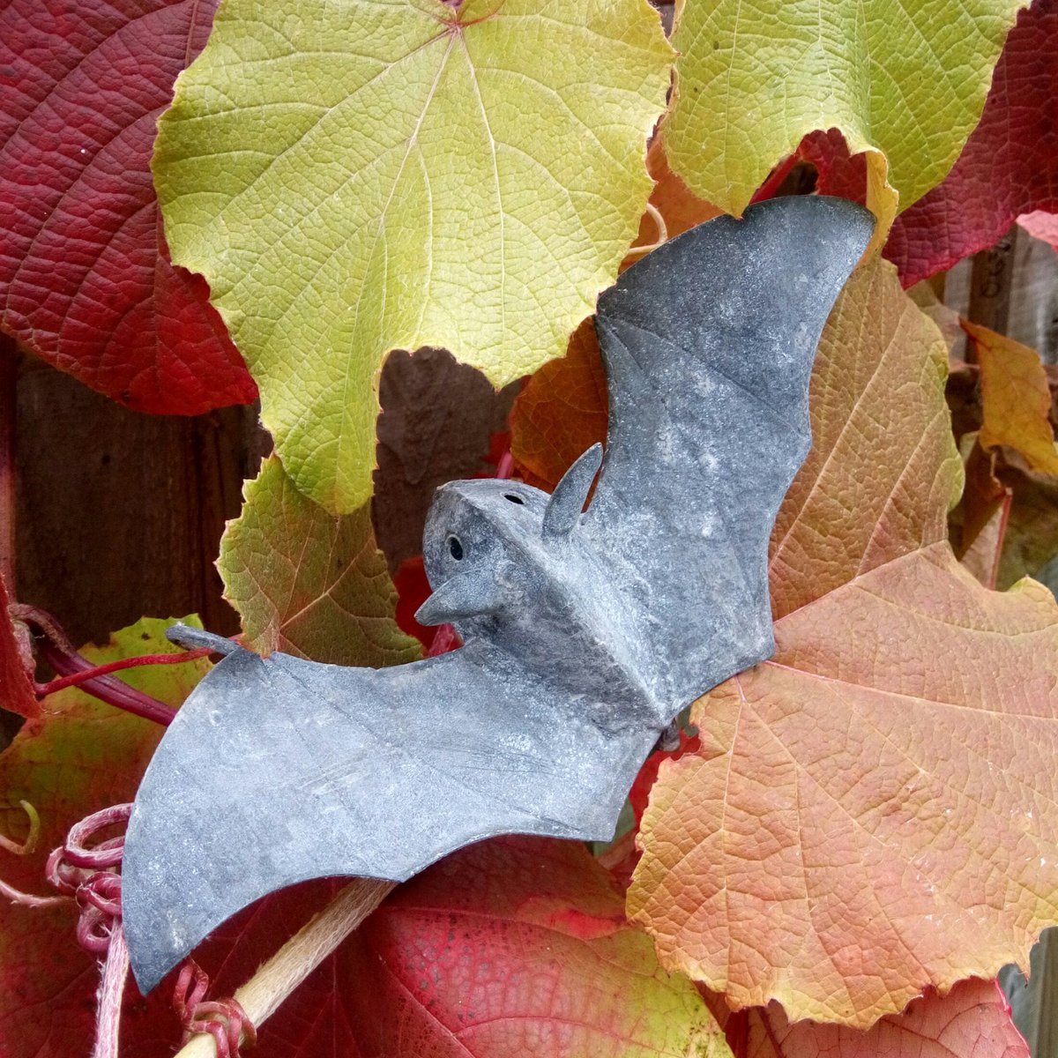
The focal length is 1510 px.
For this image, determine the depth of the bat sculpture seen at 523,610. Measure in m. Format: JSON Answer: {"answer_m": 0.417}
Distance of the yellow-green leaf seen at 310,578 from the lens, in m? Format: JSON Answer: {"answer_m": 0.444}
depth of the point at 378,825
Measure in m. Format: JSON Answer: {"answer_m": 0.400}
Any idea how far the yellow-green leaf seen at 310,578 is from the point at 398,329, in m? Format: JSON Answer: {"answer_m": 0.082}
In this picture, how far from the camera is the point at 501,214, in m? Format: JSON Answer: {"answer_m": 0.414}
